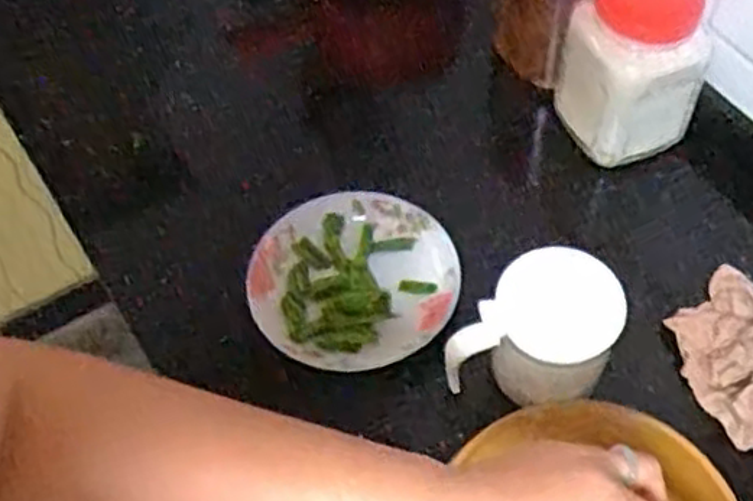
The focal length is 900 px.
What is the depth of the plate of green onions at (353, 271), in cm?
78.2
